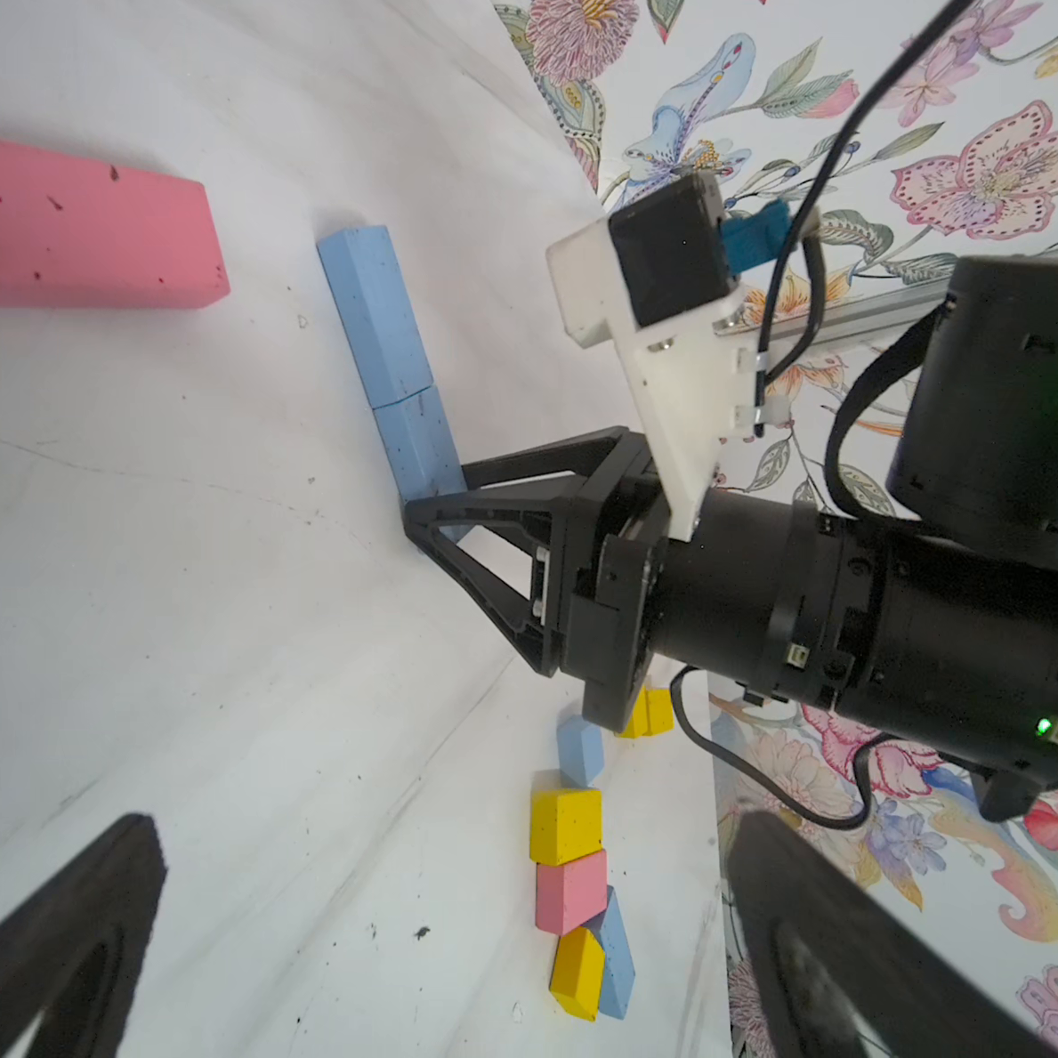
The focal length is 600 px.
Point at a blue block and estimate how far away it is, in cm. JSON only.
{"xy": [424, 441], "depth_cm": 23.8}
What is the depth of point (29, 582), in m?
0.132
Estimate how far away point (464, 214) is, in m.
0.317
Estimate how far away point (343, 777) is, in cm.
20.2
